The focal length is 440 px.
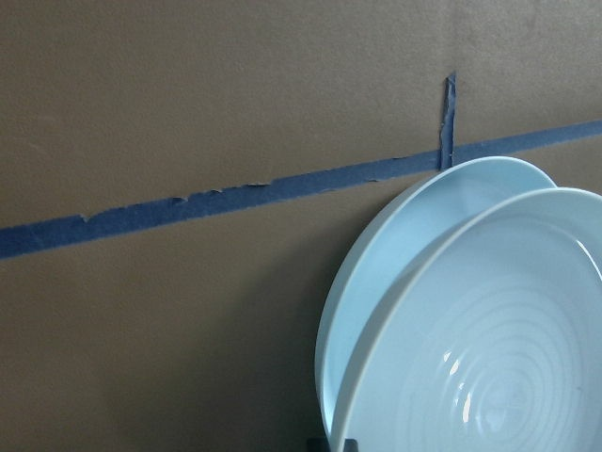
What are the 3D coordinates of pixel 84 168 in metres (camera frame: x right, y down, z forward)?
(-0.071, -0.022, 0.146)

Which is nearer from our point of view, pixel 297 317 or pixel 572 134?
pixel 297 317

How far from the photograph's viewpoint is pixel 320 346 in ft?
0.678

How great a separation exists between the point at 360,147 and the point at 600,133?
19.1cm

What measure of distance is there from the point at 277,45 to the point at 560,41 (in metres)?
0.178

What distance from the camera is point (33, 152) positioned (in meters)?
0.138

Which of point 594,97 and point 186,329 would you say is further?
point 594,97

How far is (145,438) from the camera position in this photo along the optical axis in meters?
0.177

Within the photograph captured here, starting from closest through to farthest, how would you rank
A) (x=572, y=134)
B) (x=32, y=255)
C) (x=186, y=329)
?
(x=32, y=255) → (x=186, y=329) → (x=572, y=134)

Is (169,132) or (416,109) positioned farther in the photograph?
(416,109)

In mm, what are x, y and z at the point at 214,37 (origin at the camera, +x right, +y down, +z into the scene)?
(-30, -70, 157)

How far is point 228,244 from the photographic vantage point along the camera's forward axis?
176 millimetres

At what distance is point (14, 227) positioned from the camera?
14.0cm

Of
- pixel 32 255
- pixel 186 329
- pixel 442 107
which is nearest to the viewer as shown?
pixel 32 255

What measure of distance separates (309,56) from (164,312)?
11.5cm

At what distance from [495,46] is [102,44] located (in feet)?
0.610

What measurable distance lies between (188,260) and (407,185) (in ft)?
0.365

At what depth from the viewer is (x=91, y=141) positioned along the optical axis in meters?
0.145

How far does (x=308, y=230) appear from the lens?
0.636ft

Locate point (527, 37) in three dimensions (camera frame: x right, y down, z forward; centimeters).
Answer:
(12.1, -10.5, 23.5)

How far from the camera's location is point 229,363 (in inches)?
7.43

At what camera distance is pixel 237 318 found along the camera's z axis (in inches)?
7.31
